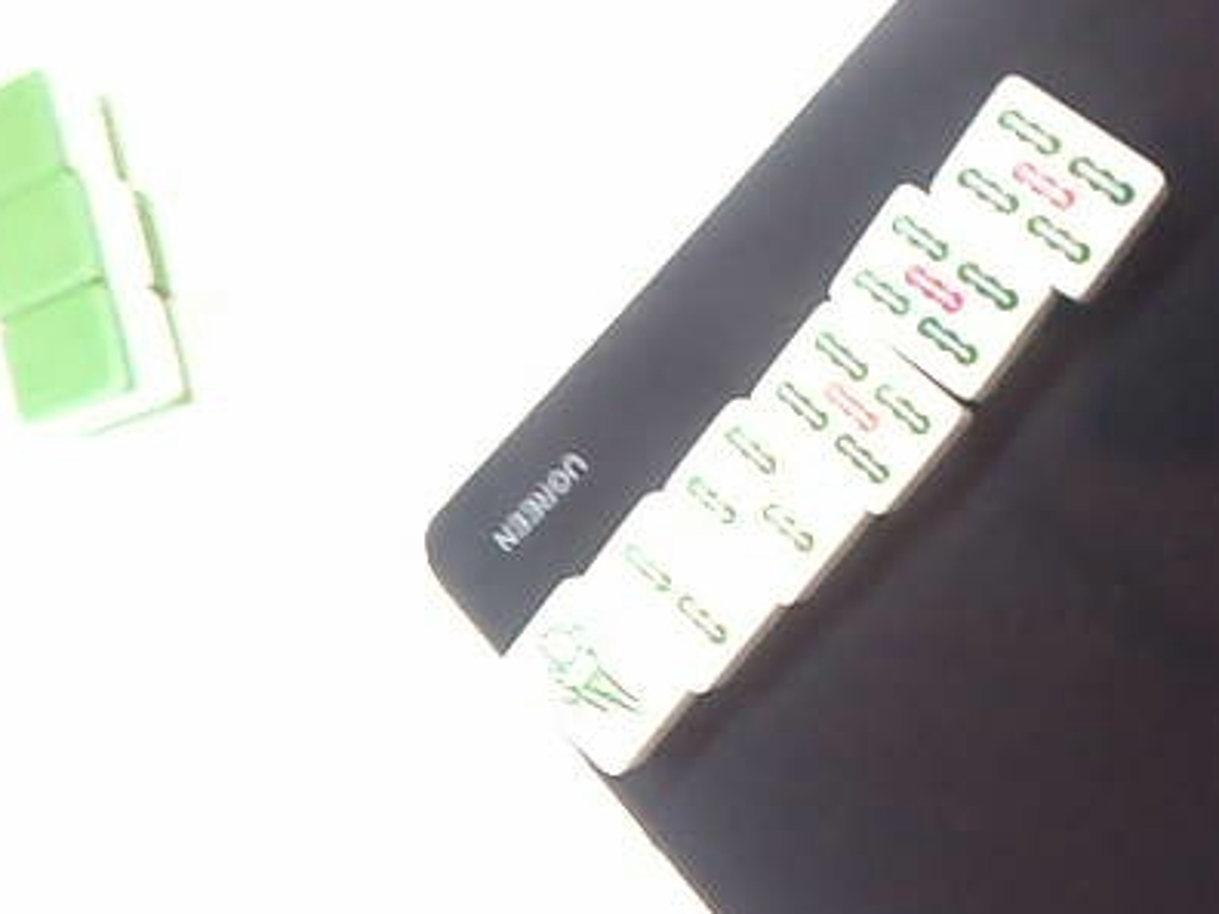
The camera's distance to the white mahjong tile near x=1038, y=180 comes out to 0.321 m.
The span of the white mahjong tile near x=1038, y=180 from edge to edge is 0.047 m.
